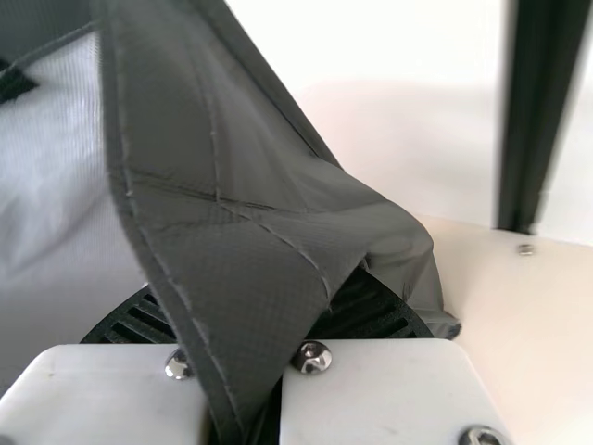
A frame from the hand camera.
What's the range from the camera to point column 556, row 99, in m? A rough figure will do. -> 0.24 m.
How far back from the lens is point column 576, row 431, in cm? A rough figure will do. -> 32 cm.
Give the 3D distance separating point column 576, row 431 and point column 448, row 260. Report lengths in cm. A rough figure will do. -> 19 cm.
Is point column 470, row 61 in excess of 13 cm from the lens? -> Yes.
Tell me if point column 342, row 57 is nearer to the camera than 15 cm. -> No.
